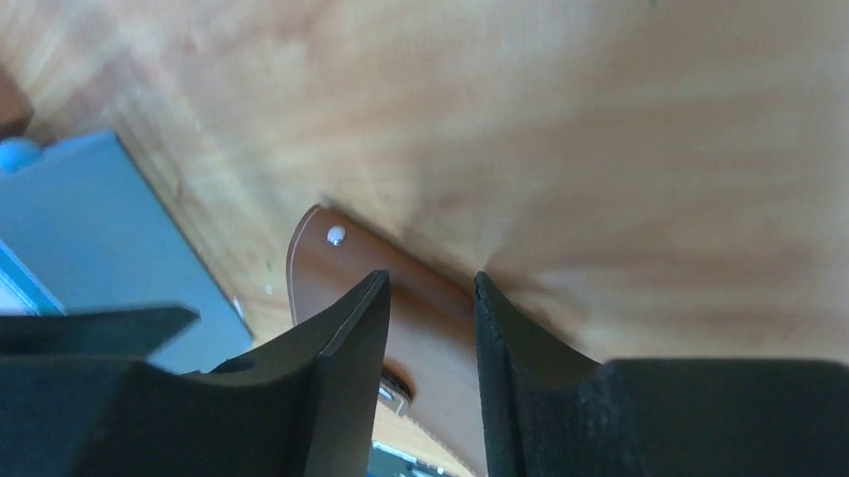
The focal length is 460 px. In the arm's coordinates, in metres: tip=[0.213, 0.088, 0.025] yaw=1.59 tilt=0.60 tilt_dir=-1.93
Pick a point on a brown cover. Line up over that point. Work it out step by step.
Brown cover: at (429, 350)
Where the gripper would land: (447, 259)
Gap right in the picture ≈ 0.003 m
Gap up in the picture ≈ -0.029 m
Picture right, in the arm's axes = (cos(yaw), sin(yaw)) = (cos(1.59), sin(1.59)) = (-0.019, 1.000)
Picture up, in the arm's axes = (-sin(yaw), cos(yaw)) = (-1.000, -0.019)
Move = gap right × picture right + gap up × picture up = 0.003 × (-0.019, 1.000) + (-0.029) × (-1.000, -0.019) = (0.029, 0.004) m
Target = tip + move = (0.213, 0.088) + (0.029, 0.004) = (0.242, 0.092) m
Length of the move = √(0.029² + 0.004²) = 0.029 m
Already lined up (within 0.02 m)? 0.029 ≥ 0.02, so no
